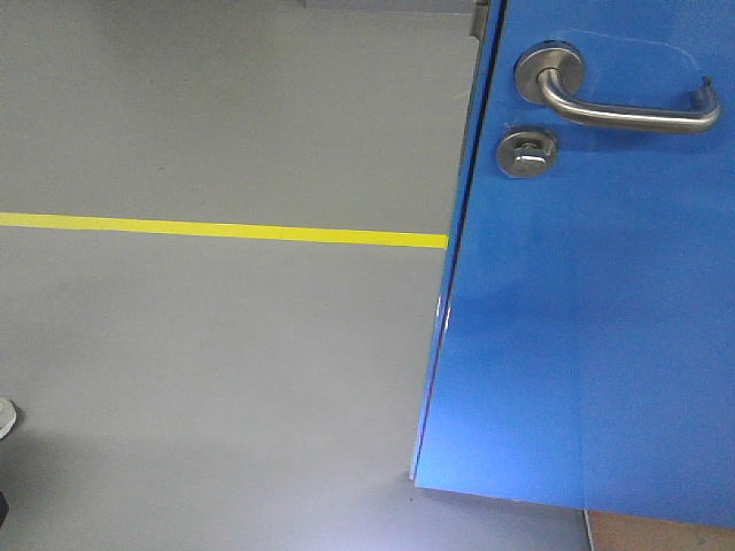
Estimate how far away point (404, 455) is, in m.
1.317
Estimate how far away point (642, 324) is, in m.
0.701
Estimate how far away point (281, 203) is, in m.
1.842
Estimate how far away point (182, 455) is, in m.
1.343
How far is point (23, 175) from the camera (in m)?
1.980
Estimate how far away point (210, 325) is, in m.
1.544
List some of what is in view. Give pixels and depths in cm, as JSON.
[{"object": "white shoe", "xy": [8, 413], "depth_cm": 132.3}]
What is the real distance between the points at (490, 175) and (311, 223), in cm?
127.5
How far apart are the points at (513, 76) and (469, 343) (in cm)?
40.6
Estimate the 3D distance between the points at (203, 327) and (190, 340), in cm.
5.3
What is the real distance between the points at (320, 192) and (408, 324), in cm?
57.8
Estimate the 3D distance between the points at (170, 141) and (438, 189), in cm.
98.6
